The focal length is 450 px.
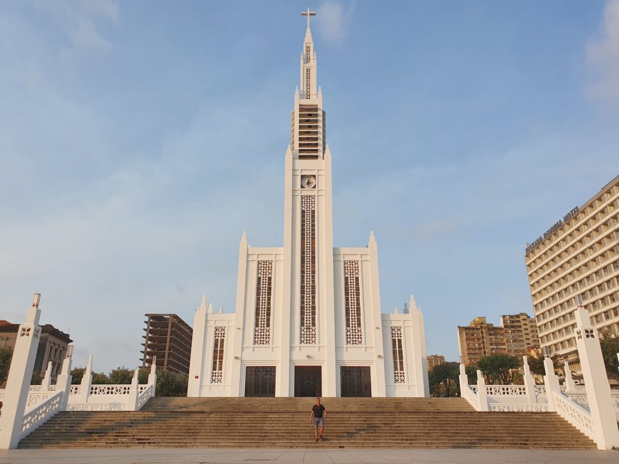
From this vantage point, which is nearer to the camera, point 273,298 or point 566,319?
point 273,298

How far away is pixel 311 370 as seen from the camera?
33.5 metres

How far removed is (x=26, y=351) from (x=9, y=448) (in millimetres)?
3042

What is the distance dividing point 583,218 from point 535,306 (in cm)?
1981

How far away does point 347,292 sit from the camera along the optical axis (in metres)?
33.0

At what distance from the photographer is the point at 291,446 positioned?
1499 centimetres

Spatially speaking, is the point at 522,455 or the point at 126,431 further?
the point at 126,431

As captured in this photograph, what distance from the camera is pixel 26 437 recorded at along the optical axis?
1612 cm

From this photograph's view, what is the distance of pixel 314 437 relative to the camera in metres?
16.1

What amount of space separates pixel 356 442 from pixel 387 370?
1598 cm

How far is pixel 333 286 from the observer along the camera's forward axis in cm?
3272

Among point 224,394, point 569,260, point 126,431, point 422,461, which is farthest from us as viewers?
point 569,260

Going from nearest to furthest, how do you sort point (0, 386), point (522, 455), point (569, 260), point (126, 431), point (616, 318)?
point (522, 455) < point (126, 431) < point (0, 386) < point (616, 318) < point (569, 260)

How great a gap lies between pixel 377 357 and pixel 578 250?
50576 millimetres

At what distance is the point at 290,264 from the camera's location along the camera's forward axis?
109 ft

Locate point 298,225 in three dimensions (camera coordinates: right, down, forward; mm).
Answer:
(-815, -536, 34750)

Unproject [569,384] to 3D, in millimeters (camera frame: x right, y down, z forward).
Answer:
(13398, 7876, 23266)

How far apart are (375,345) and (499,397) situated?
10173 millimetres

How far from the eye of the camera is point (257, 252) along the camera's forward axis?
33.8 metres

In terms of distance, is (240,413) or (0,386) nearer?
(240,413)

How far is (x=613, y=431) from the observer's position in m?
15.2

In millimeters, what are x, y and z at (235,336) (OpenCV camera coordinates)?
(-5125, 7258, 31203)

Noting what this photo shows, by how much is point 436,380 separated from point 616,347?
3435 centimetres
